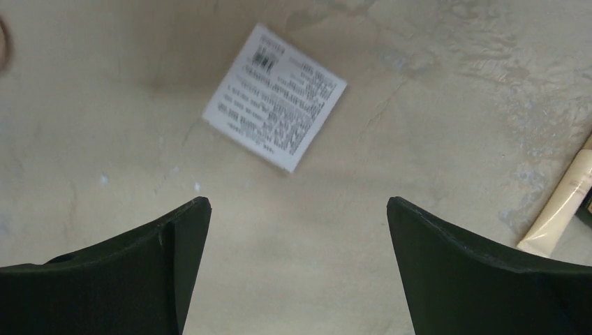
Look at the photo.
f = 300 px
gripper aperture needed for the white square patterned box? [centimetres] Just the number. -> 8.2
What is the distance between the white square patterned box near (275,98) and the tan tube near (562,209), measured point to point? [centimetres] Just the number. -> 25.1
